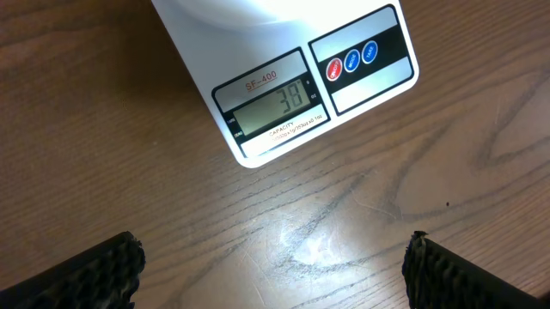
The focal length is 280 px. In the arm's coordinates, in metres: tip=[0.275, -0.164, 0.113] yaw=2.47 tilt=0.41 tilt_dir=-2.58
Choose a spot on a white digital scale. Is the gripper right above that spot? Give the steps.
White digital scale: pixel (296, 63)
Spot straight below the gripper: (253, 187)
Offset right in the image ≈ 0.026 m
Offset up in the image ≈ 0.090 m
Image right, in the arm's axes = (cos(yaw), sin(yaw)) = (cos(2.47), sin(2.47)) = (-0.783, 0.622)
Image up, in the arm's axes = (-sin(yaw), cos(yaw)) = (-0.622, -0.783)
Move = offset right * image right + offset up * image up = 0.026 * (-0.783, 0.622) + 0.090 * (-0.622, -0.783) = (-0.076, -0.054) m
New position = tip + move = (0.275, -0.164) + (-0.076, -0.054) = (0.199, -0.218) m
Length of the move = sqrt((-0.076)^2 + (-0.054)^2) = 0.093 m
Lined up (within 0.02 m)? 0.093 >= 0.02, so no
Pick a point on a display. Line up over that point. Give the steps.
Display: pixel (287, 99)
Spot straight below the gripper: (253, 187)
Offset right in the image ≈ 0.021 m
Offset up in the image ≈ 0.065 m
Image right, in the arm's axes = (cos(yaw), sin(yaw)) = (cos(2.47), sin(2.47)) = (-0.783, 0.622)
Image up, in the arm's axes = (-sin(yaw), cos(yaw)) = (-0.622, -0.783)
Move = offset right * image right + offset up * image up = 0.021 * (-0.783, 0.622) + 0.065 * (-0.622, -0.783) = (-0.057, -0.038) m
New position = tip + move = (0.275, -0.164) + (-0.057, -0.038) = (0.218, -0.202) m
Length of the move = sqrt((-0.057)^2 + (-0.038)^2) = 0.069 m
Lined up before the move (within 0.02 m)? 0.069 >= 0.02, so no
